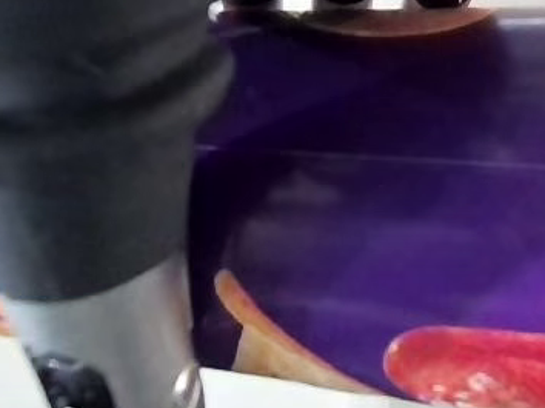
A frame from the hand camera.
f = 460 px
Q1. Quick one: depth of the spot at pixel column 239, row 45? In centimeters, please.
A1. 9 cm

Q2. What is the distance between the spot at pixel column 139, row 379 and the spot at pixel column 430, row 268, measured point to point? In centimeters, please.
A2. 5 cm

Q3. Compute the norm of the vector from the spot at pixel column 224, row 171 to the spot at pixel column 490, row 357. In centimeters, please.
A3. 6 cm

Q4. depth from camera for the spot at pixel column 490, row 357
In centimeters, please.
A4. 8 cm

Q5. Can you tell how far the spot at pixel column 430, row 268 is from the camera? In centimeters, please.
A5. 8 cm

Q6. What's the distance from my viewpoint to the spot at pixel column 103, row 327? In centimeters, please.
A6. 7 cm

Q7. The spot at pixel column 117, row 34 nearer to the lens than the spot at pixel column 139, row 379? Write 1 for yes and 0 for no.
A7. 1

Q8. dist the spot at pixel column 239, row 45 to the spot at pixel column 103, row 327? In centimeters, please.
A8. 5 cm

